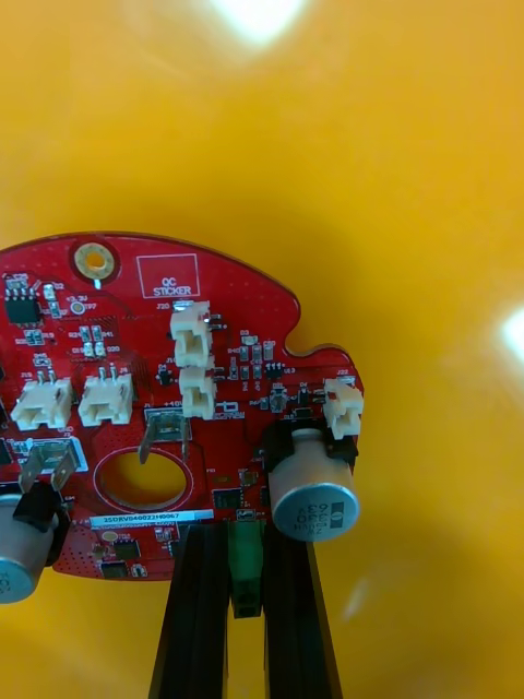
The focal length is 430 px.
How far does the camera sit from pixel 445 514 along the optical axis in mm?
113

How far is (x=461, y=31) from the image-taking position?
0.234 ft

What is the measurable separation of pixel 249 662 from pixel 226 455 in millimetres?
93

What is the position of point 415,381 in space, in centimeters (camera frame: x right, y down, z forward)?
(3.7, 1.0, 9.7)

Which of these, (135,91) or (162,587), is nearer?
(135,91)

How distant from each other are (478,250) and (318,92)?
4.4 cm

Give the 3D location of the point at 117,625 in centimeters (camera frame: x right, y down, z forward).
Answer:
(-4.1, 8.7, 12.9)

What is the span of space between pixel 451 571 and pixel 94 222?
131 mm

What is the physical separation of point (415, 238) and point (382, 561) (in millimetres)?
90

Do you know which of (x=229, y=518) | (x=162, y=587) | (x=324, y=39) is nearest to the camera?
(x=324, y=39)

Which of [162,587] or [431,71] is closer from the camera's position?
[431,71]

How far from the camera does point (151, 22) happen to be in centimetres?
7.0

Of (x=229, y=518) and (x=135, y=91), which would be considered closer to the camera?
(x=135, y=91)

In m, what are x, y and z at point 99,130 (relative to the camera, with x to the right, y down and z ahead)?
(-0.027, -0.038, 0.077)

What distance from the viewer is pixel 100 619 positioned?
128mm

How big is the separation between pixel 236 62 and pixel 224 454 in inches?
2.90

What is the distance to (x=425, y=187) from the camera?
0.081m

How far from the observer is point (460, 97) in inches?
2.96

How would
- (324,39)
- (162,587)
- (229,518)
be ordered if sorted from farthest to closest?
1. (162,587)
2. (229,518)
3. (324,39)

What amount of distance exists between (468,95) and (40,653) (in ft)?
0.612

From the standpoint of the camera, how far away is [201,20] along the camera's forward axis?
0.231 feet

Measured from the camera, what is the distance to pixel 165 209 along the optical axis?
0.270 feet

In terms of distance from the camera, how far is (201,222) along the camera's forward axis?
3.29 inches
